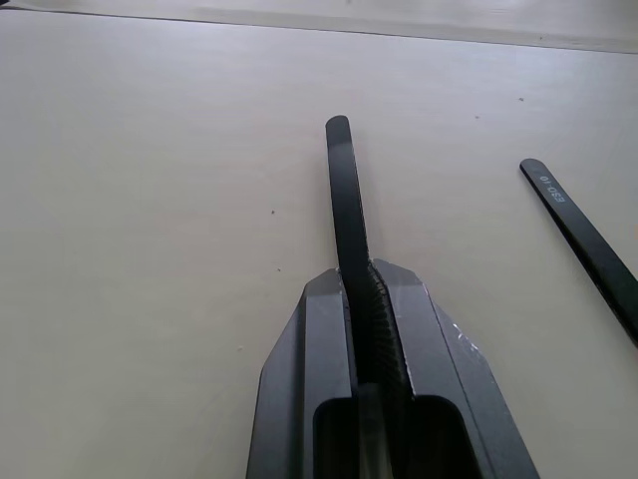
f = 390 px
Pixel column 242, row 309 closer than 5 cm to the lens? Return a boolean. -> false
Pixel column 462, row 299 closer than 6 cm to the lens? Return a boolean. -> false
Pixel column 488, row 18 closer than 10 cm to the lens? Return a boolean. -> false
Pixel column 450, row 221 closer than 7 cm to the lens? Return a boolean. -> false
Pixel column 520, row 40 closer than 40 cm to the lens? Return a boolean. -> true
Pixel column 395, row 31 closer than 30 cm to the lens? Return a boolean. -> true
